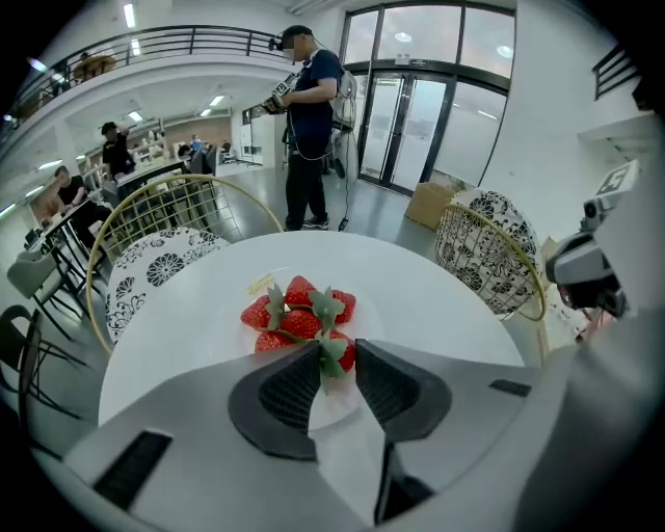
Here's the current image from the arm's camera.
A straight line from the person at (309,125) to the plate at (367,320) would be 47.0 in long.
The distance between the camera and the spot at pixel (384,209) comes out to 91.5 in.
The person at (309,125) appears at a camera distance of 32.4 in.
